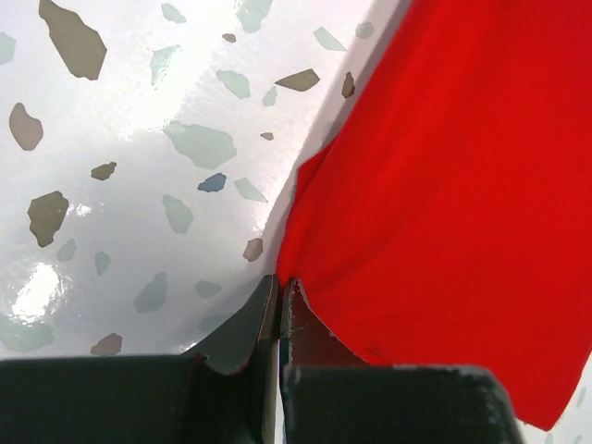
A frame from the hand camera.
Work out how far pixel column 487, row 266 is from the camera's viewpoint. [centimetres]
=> 18.7
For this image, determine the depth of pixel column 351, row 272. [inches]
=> 6.3
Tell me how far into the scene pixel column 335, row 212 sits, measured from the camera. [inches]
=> 6.0
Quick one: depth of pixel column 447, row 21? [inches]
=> 6.1
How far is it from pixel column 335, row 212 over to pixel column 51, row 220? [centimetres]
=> 10.5
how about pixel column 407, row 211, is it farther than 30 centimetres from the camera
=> No.
